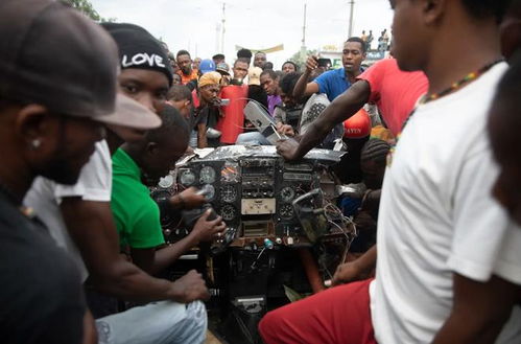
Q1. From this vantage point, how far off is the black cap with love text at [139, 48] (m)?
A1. 1.92 m

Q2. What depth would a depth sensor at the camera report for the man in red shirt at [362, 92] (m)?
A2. 2.42 m

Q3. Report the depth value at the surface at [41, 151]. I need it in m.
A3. 1.23 m

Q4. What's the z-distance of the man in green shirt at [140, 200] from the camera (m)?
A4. 1.86 m

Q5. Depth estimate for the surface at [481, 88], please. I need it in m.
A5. 1.33 m

